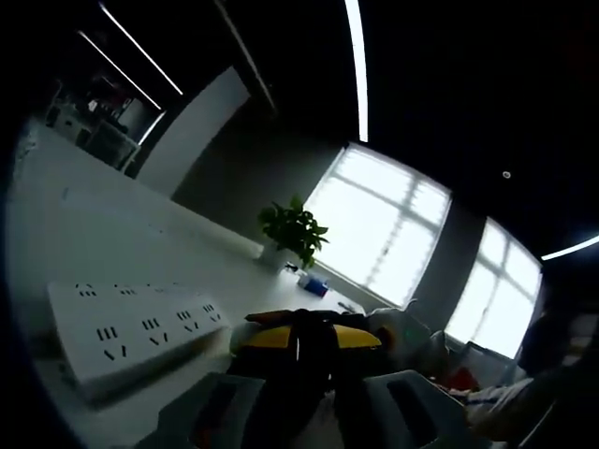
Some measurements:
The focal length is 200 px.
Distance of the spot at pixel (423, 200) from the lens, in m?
Roughly 2.23 metres.
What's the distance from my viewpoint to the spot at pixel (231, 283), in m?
Roughly 0.41 metres.
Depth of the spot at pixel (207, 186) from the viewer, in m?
Roughly 2.80 metres.
